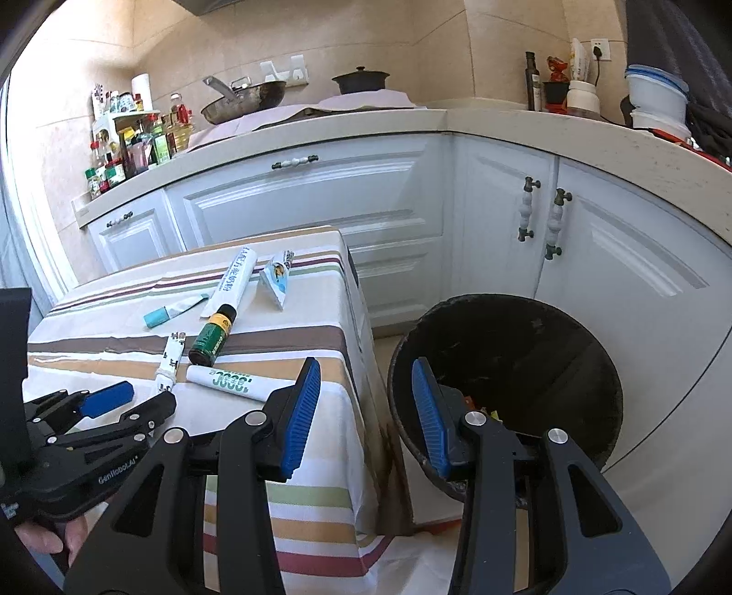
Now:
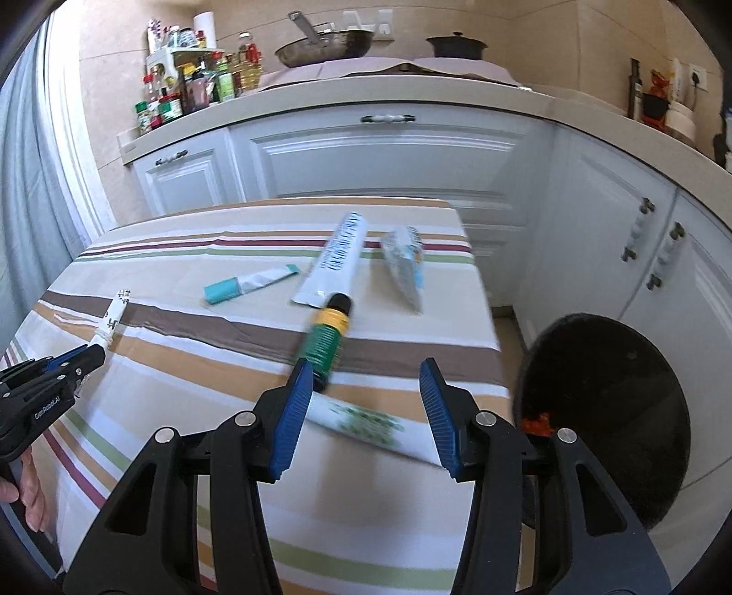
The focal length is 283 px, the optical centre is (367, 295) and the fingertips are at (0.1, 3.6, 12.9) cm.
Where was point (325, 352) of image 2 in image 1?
[208, 338]
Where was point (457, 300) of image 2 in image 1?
[314, 297]
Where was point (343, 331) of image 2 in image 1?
[224, 327]
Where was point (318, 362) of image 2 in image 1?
[203, 344]
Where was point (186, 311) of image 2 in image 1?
[133, 335]
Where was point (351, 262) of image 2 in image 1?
[239, 284]
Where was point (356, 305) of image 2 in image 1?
[240, 312]
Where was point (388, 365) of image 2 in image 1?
[255, 346]
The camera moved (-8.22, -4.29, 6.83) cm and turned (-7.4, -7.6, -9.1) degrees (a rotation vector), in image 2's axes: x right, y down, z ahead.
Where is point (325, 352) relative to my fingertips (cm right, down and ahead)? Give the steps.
Same point in image 1: (208, 338)
Lens distortion: noticeable, but triangulation still works here
Corrected for the turn = (208, 338) rotated by (7.4, 7.6, 9.1) degrees = (253, 279)
Parallax in y = 279 - 352 = -73 px
Pixels from centre = 279 - 295 = -16 px
Depth = (focal length * move down - pixels from centre * move ahead) / parallax = (283 * (-4.29) - (-16) * 6.83) / (-73) = (-1214.07 - (-109.28)) / (-73) = -1104.79 / (-73) = 15.1 cm
Right of the camera = (x - centre x) * depth / focal length = (325 - 367) * 15.1 / 283 = -2.2 cm
Down from the camera = (y - centre y) * depth / focal length = (352 - 295) * 15.1 / 283 = 3.0 cm
From the fingertips = (right, down, depth) - fingertips = (-2.2, 3.0, 15.1) - (0.1, 3.6, 12.9) = (-2.3, -0.6, 2.2) cm
Would closing now pinch that exact spot? no
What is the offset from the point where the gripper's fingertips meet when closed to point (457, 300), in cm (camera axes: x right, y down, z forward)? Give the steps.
Same point in image 1: (314, 297)
Lens distortion: small
Corrected for the turn = (314, 297) rotated by (7.4, 7.6, 9.1) degrees = (355, 255)
Parallax in x = 355 - 457 = -102 px
Pixels from centre = 355 - 367 = -12 px
Depth = (focal length * move right - pixels from centre * move ahead) / parallax = (283 * (-8.22) - (-12) * 6.83) / (-102) = (-2326.26 - (-81.96)) / (-102) = -2244.3 / (-102) = 22.0 cm
Right of the camera ~ 7.3 cm
Down from the camera ~ 0.4 cm
From the fingertips = (right, down, depth) - fingertips = (7.3, 0.4, 22.0) - (0.1, 3.6, 12.9) = (7.2, -3.2, 9.1) cm
Would closing now pinch that exact spot? no
